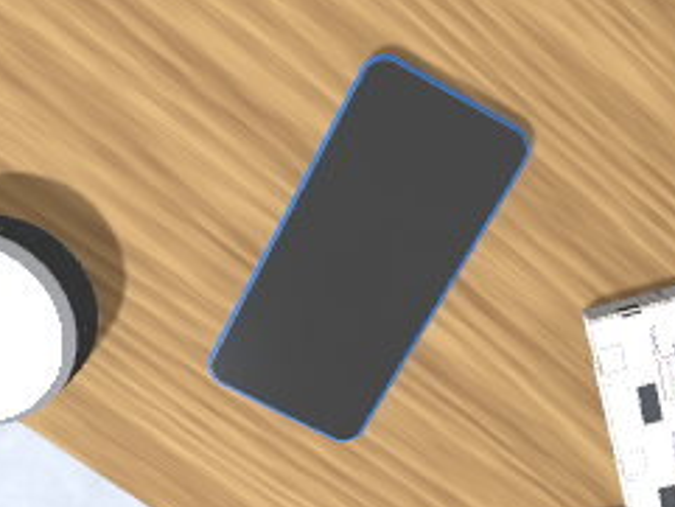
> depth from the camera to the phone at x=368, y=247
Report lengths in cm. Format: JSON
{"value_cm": 31.6}
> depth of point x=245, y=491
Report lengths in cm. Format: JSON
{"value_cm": 35.6}
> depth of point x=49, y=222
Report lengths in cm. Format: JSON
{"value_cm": 32.7}
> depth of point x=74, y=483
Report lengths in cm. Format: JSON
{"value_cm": 125.5}
